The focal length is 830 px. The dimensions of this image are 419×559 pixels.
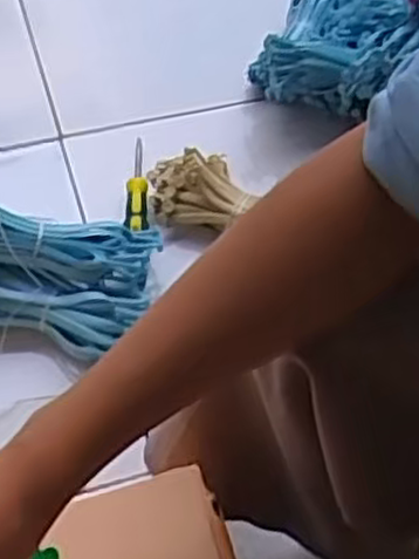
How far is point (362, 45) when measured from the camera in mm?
904

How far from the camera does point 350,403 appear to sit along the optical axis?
0.428 metres

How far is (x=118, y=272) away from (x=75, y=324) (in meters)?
0.062

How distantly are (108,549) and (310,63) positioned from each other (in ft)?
1.888

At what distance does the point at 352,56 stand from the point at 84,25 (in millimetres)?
613

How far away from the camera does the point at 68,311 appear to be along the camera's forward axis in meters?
0.765

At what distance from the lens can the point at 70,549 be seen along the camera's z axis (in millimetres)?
475

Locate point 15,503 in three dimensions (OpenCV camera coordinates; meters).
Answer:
(-0.084, 0.096, 0.374)

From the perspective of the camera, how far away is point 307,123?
0.975m

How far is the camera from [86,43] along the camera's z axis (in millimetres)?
1397

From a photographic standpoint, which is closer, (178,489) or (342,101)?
(178,489)

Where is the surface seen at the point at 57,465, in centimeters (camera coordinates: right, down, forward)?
(-6.7, 8.1, 37.9)

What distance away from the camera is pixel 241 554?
696mm

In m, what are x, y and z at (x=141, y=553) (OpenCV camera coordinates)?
(-0.038, 0.149, 0.478)

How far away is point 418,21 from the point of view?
864mm

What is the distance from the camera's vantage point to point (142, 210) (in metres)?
0.874

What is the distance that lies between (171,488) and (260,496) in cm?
8.3

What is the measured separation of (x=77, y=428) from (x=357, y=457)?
149 mm

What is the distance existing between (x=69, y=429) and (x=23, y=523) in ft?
0.143
